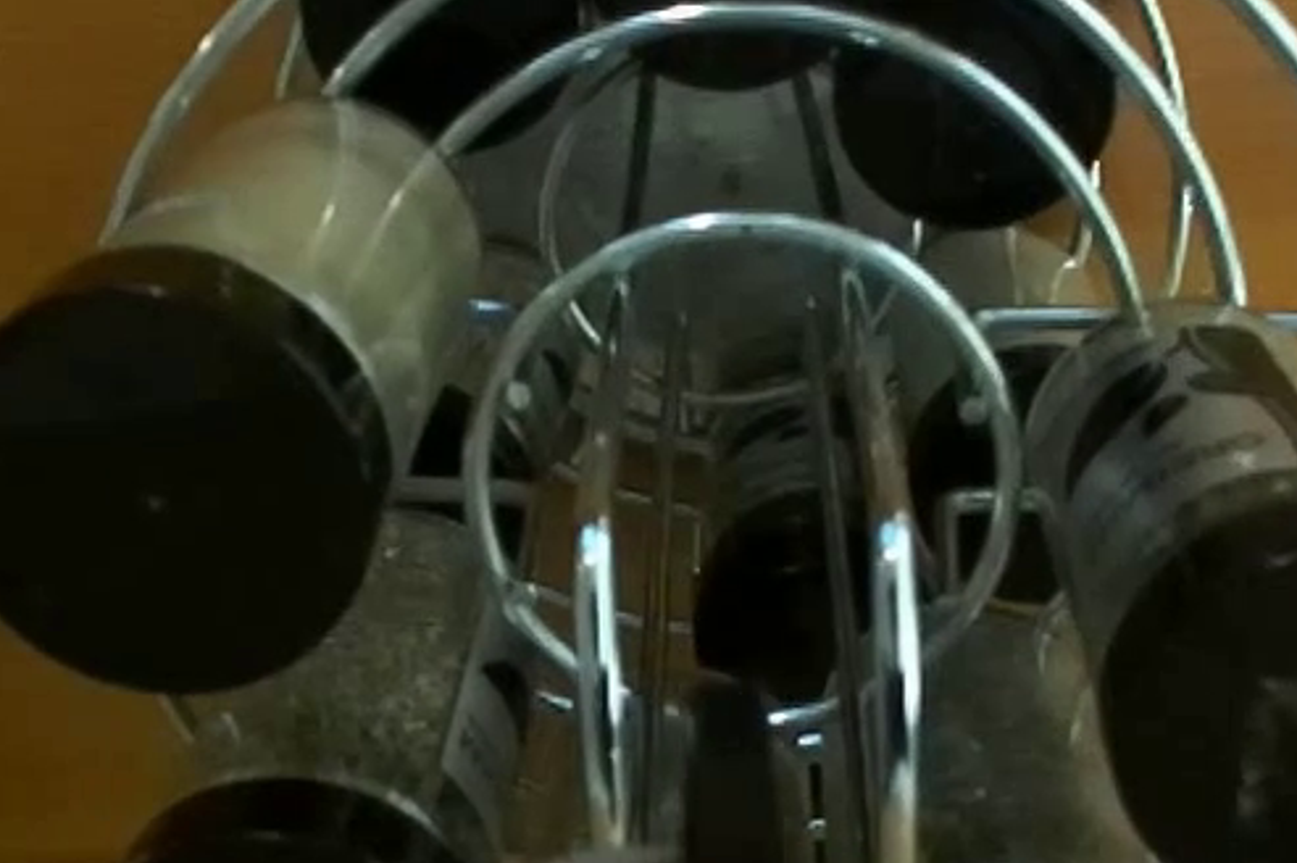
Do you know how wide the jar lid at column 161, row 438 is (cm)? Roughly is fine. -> Roughly 4 cm
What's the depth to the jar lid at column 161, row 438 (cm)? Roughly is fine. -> Roughly 19 cm
